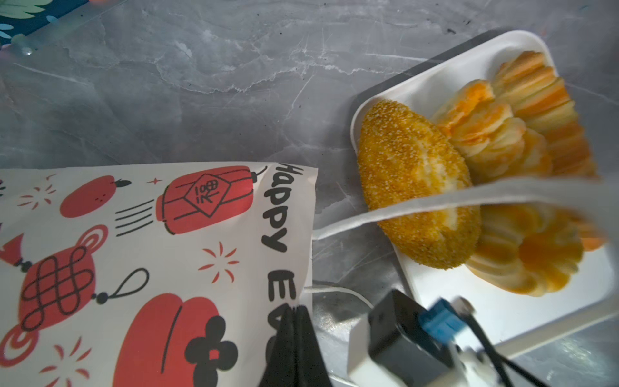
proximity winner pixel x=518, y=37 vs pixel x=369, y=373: pixel x=369, y=373
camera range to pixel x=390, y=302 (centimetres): 11.8
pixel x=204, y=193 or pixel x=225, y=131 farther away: pixel x=225, y=131
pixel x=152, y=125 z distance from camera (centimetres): 25.8
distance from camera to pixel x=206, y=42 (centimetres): 25.3
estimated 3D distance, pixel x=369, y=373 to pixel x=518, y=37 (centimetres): 33.3
